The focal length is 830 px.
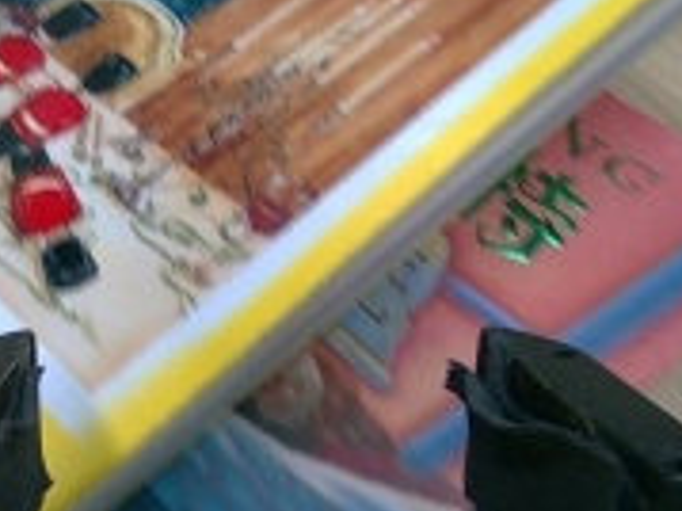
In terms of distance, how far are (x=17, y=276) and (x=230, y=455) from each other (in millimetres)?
44

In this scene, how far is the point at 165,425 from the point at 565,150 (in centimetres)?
10.1

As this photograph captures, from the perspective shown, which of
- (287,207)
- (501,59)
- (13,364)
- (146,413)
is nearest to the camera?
(13,364)

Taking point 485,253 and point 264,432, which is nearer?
point 264,432

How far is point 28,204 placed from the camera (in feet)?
0.425

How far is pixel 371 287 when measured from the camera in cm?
14.9

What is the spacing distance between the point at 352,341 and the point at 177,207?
3.8 cm

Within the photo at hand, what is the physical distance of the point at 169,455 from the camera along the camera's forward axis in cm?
12.3

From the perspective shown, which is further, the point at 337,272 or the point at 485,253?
the point at 485,253

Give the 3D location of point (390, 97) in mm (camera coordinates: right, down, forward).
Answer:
(8, -27, 148)

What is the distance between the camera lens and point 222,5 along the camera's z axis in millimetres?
160

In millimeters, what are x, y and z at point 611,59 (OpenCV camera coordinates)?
(49, -36, 168)

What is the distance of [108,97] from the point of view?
0.474ft

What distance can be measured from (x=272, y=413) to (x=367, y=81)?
6.0cm

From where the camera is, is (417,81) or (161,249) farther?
(417,81)

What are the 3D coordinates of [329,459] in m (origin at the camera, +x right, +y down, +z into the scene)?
(-0.002, 0.032, 0.130)

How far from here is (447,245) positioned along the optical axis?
0.157 metres

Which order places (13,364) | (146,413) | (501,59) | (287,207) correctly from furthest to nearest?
(501,59), (287,207), (146,413), (13,364)

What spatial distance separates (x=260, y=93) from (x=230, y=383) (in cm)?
5.3

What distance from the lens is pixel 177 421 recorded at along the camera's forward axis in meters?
0.116

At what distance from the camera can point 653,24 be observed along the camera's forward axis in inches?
6.96

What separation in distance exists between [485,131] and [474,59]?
0.017 meters

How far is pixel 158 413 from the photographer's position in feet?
0.367
